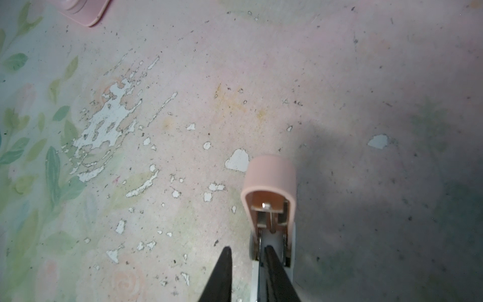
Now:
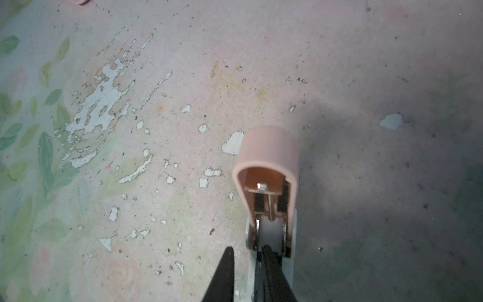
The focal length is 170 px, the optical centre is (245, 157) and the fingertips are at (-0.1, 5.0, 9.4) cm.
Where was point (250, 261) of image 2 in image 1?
[253, 270]
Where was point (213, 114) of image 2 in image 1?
[217, 133]
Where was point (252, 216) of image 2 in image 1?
[255, 230]
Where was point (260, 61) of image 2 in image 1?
[260, 84]
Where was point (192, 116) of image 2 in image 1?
[196, 133]
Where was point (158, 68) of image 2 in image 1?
[164, 89]
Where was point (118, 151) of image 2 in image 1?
[125, 166]
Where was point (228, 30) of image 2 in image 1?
[230, 55]
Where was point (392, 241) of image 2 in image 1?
[381, 251]
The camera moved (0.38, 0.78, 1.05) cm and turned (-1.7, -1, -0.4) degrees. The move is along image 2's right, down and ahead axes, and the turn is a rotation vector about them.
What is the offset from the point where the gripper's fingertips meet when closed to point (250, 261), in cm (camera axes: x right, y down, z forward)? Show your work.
In image 1: (253, 270)
Lens distortion: small
With the camera's turn undone = (253, 270) rotated by (1.7, 1, 0.4) degrees = (255, 263)
Disparity in x = 255 − 250 = 5 px, too small to triangulate
Estimated depth ≈ 9.9 cm
Right of the camera ≈ 0.3 cm
Down from the camera ≈ 5.6 cm
Offset = (right, down, depth) − fingertips = (0.3, 5.6, 9.9) − (-0.1, 5.0, 9.4) = (0.4, 0.6, 0.5) cm
If I closed now, would that point be between the fingertips? yes
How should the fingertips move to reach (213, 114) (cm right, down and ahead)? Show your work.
In image 1: (217, 133)
Lens distortion: small, but non-square pixels can throw off triangulation
Estimated depth ≈ 13.6 cm
Right of the camera ≈ -2.5 cm
Down from the camera ≈ -3.2 cm
Offset = (right, down, depth) − fingertips = (-2.5, -3.2, 13.6) − (-0.1, 5.0, 9.4) = (-2.4, -8.2, 4.2) cm
If I closed now, would that point be between the fingertips? no
